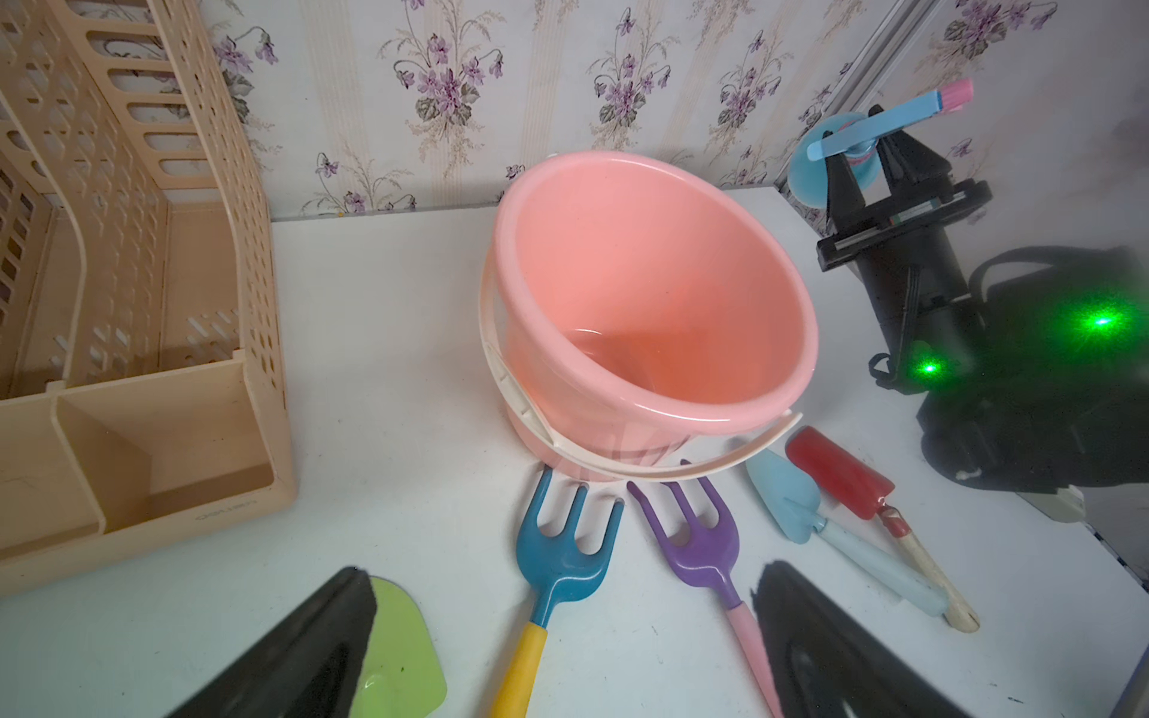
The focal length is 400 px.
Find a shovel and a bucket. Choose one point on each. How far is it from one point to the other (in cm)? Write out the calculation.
Shovel: pixel (787, 489), depth ≈ 39.8 cm
Bucket: pixel (660, 335), depth ≈ 39.6 cm
Gap across the image ≈ 19.1 cm
Depth gap = 39.8 − 39.6 = 0.2 cm
Total distance = √(gap across the image² + depth gap²) = √(19.1² + 0.2²) = 19.1 cm
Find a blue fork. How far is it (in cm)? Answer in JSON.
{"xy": [564, 574], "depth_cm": 29.3}
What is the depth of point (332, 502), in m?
0.30
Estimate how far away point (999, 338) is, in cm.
27.3
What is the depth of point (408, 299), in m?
0.41
